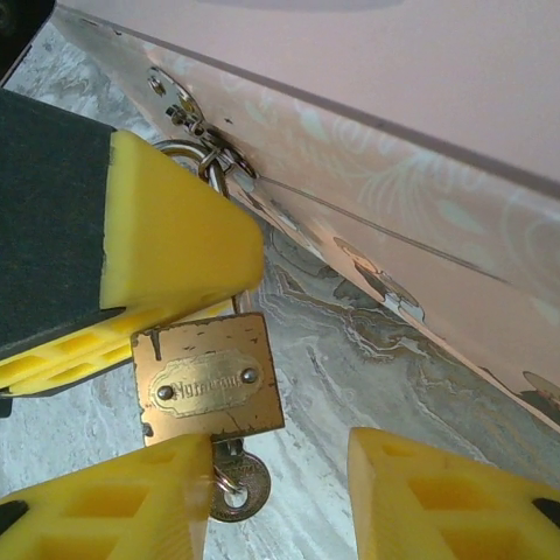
Input: Determine the 3D coordinates of the tiny brass-gold padlock in the camera frame, defined as x right, y down, z forward, and express them in m.
Output: (-0.013, 0.023, 0.094)
Input: Tell me the coordinates of the small silvery key in the camera's frame of reference, where the axes are x right, y down, z forward, in m.
Output: (-0.007, 0.042, 0.092)
